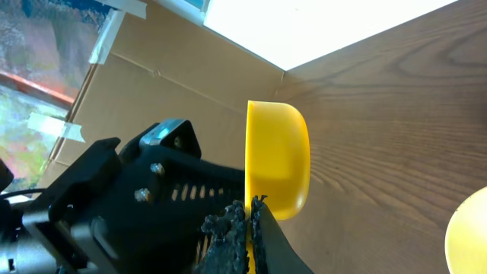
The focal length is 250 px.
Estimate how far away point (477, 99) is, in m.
0.305
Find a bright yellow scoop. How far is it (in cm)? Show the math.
Location: (278, 166)
Endpoints: (245, 159), (310, 161)
Size in pixels = √((310 − 245)² + (161 − 159)²) = 65 px
Real size ≈ 3.0 cm
Depth = focal length × real size ÷ size in pixels = 250 × 3.0 ÷ 65 = 11.5 cm
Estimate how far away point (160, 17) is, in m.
0.807
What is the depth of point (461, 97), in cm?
32.3
